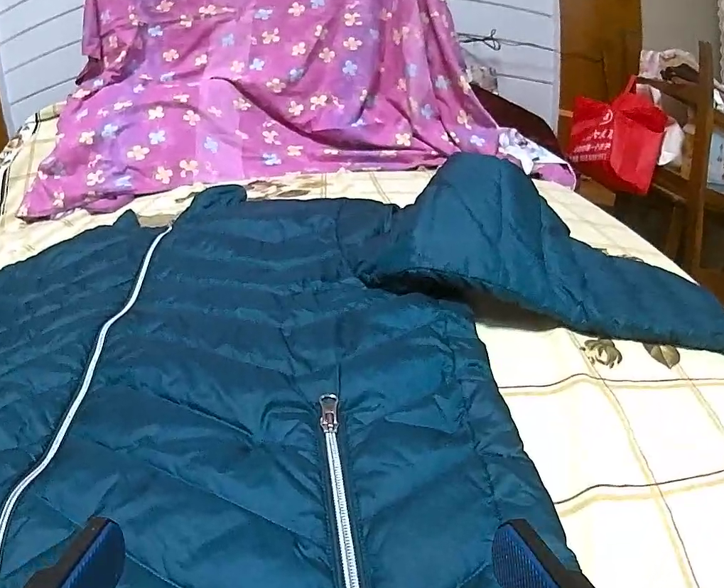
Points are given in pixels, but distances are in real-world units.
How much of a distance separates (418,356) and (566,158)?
1237 millimetres

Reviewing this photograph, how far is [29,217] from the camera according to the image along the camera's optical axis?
2.544 ft

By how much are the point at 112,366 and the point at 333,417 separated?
165 millimetres

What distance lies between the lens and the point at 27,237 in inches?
25.97

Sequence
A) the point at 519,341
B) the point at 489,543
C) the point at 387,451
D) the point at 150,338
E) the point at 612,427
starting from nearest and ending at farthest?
the point at 489,543, the point at 387,451, the point at 612,427, the point at 150,338, the point at 519,341

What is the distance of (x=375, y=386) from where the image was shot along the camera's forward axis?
255mm

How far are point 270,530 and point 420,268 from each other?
0.731ft

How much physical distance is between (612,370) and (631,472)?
0.354 feet

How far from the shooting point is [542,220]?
1.327 feet

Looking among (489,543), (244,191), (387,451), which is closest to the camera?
(489,543)

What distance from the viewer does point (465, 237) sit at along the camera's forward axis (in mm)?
344

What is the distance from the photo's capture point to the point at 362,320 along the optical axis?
12.42 inches

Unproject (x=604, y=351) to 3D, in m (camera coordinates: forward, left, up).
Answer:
(0.331, -0.207, -0.036)

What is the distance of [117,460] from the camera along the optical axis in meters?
0.194

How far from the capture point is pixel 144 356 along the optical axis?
0.277 metres

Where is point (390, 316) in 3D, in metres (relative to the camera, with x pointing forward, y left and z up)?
(0.316, -0.020, -0.016)

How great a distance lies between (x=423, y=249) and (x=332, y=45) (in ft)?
2.952

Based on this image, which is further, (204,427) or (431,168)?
(431,168)

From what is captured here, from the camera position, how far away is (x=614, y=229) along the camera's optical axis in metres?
0.637

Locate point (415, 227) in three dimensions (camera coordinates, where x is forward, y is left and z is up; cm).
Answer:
(35.6, -4.4, 5.5)

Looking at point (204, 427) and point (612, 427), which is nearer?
point (204, 427)

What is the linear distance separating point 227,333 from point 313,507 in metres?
0.157

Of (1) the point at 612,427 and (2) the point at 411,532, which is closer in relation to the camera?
(2) the point at 411,532
